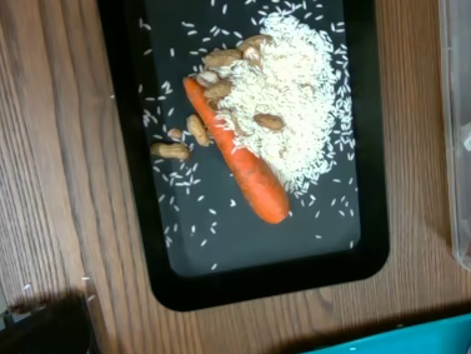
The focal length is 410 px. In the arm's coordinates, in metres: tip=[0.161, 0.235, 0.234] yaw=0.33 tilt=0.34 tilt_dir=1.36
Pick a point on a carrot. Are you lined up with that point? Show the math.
Carrot: pixel (262, 190)
Where the gripper would land: (228, 171)
Gap right in the image ≈ 0.026 m
Gap up in the image ≈ -0.012 m
Image right, in the arm's axes = (cos(yaw), sin(yaw)) = (cos(0.33), sin(0.33)) = (0.946, 0.324)
Image up, in the arm's axes = (-sin(yaw), cos(yaw)) = (-0.324, 0.946)
Move = gap right × image right + gap up × image up = 0.026 × (0.946, 0.324) + (-0.012) × (-0.324, 0.946) = (0.028, -0.003) m
New position = tip + move = (0.161, 0.235) + (0.028, -0.003) = (0.189, 0.232) m
Distance to move = √(0.028² + (-0.003)²) = 0.028 m
Lined up (within 0.02 m)? 0.028 ≥ 0.02, so no
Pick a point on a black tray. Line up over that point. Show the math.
Black tray: pixel (260, 259)
Where the gripper would land: (228, 171)
Gap right in the image ≈ 0.027 m
Gap up in the image ≈ -0.077 m
Image right, in the arm's axes = (cos(yaw), sin(yaw)) = (cos(0.33), sin(0.33)) = (0.946, 0.324)
Image up, in the arm's axes = (-sin(yaw), cos(yaw)) = (-0.324, 0.946)
Move = gap right × image right + gap up × image up = 0.027 × (0.946, 0.324) + (-0.077) × (-0.324, 0.946) = (0.050, -0.064) m
New position = tip + move = (0.161, 0.235) + (0.050, -0.064) = (0.211, 0.171) m
Distance to move = √(0.050² + (-0.064)²) = 0.081 m
Lined up to begin with (within 0.02 m)? 0.081 ≥ 0.02, so no
